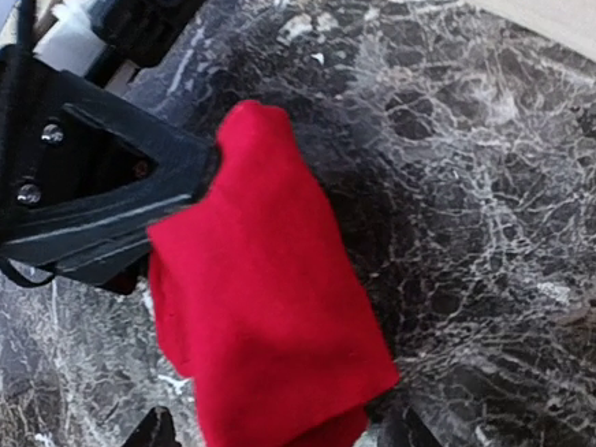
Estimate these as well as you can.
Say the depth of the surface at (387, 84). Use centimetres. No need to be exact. Approximately 15 cm.
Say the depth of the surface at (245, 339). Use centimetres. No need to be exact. Approximately 10 cm.
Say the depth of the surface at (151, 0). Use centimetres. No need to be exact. Approximately 17 cm.
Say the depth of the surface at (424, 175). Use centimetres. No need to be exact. Approximately 13 cm.
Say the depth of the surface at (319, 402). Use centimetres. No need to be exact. Approximately 10 cm.
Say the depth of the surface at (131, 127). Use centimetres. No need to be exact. Approximately 13 cm.
